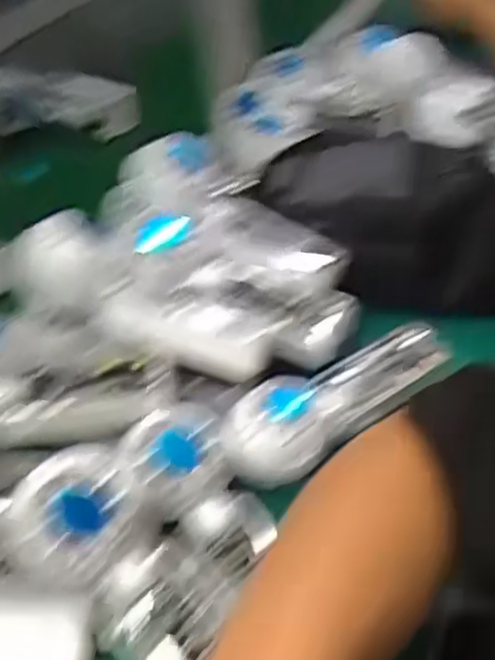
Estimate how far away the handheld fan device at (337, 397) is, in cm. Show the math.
Opposite edges: (232, 470), (429, 325)
Real size ≈ 16.7 cm
Apparent size = √((429 - 232)² + (470 - 325)²) = 245 px
Focal length ≈ 710 px
Distance = focal length × real size / apparent size = 710 × 16.7 / 245 = 48.4 cm
